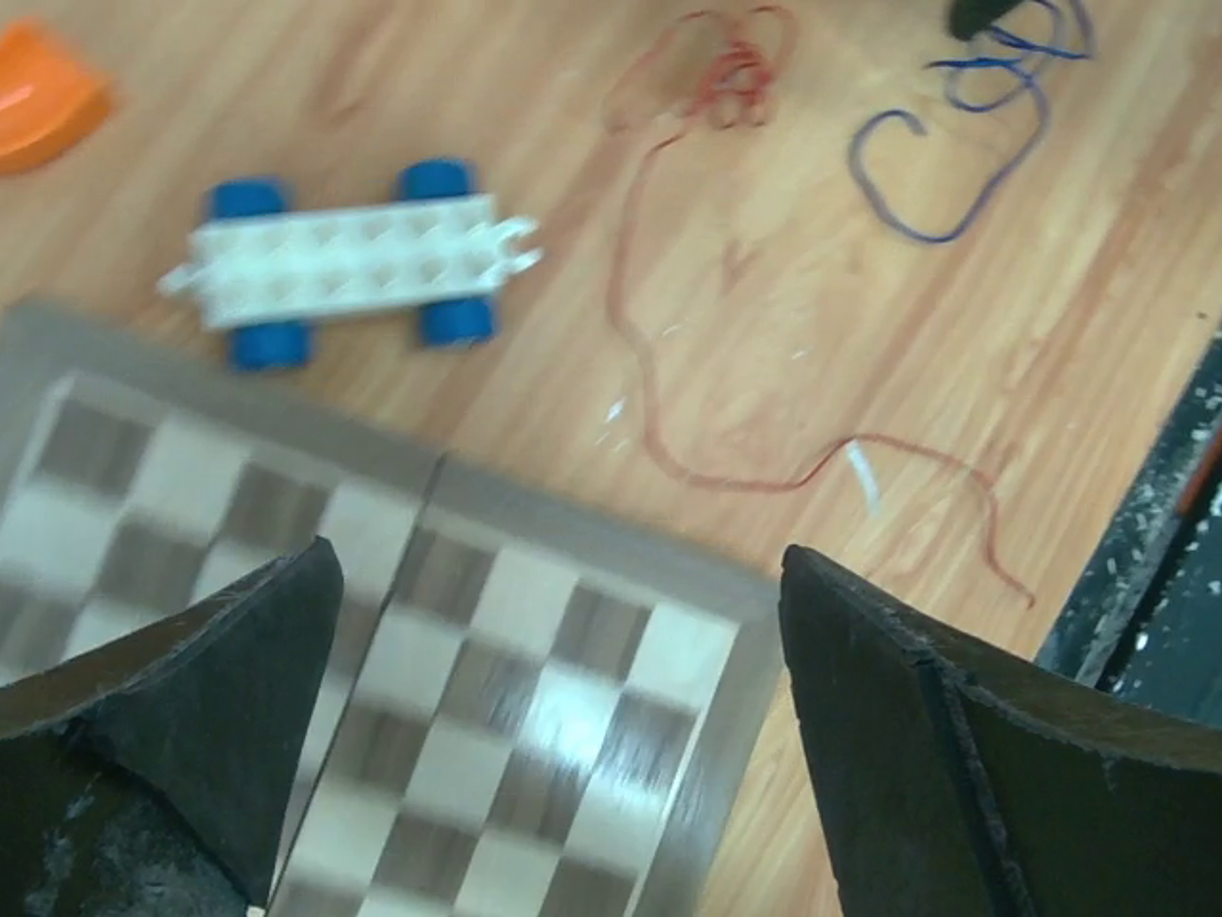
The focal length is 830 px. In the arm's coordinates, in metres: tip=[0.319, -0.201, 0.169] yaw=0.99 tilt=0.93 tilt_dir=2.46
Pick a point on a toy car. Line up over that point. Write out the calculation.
Toy car: at (281, 272)
Going straight down, the gripper lands at: (501, 529)
Offset right in the image ≈ -0.074 m
Offset up in the image ≈ 0.083 m
Image right, in the arm's axes = (cos(yaw), sin(yaw)) = (cos(0.99), sin(0.99)) = (0.549, 0.836)
Image up, in the arm's axes = (-sin(yaw), cos(yaw)) = (-0.836, 0.549)
Move = offset right × image right + offset up × image up = -0.074 × (0.549, 0.836) + 0.083 × (-0.836, 0.549) = (-0.110, -0.016) m
Goal = tip + move = (0.319, -0.201) + (-0.110, -0.016) = (0.209, -0.217) m
Distance to move = √((-0.110)² + (-0.016)²) = 0.111 m
Lined up before the move (within 0.02 m)? 0.111 ≥ 0.02, so no
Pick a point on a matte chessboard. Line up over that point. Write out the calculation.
Matte chessboard: at (545, 696)
Going straight down, the gripper lands at: (501, 529)
Offset right in the image ≈ 0.016 m
Offset up in the image ≈ -0.058 m
Image right, in the arm's axes = (cos(yaw), sin(yaw)) = (cos(0.99), sin(0.99)) = (0.549, 0.836)
Image up, in the arm's axes = (-sin(yaw), cos(yaw)) = (-0.836, 0.549)
Move = offset right × image right + offset up × image up = 0.016 × (0.549, 0.836) + (-0.058) × (-0.836, 0.549) = (0.057, -0.018) m
Goal = tip + move = (0.319, -0.201) + (0.057, -0.018) = (0.376, -0.219) m
Distance to move = √(0.057² + (-0.018)²) = 0.060 m
Lined up before the move (within 0.02 m)? 0.060 ≥ 0.02, so no
